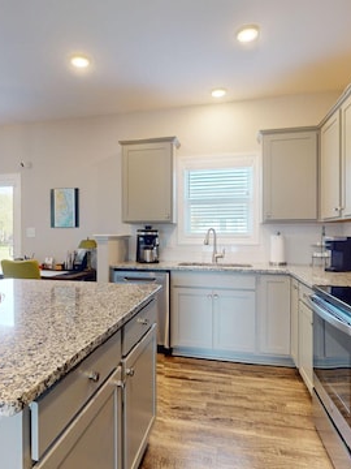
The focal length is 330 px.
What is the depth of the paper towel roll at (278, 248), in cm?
345.7
